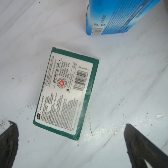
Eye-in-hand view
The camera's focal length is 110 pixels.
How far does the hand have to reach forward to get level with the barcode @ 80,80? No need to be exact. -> About 10 cm.
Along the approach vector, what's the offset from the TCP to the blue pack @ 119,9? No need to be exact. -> The blue pack @ 119,9 is 9 cm ahead.
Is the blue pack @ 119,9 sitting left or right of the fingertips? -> The answer is right.
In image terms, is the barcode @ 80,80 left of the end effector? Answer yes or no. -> no
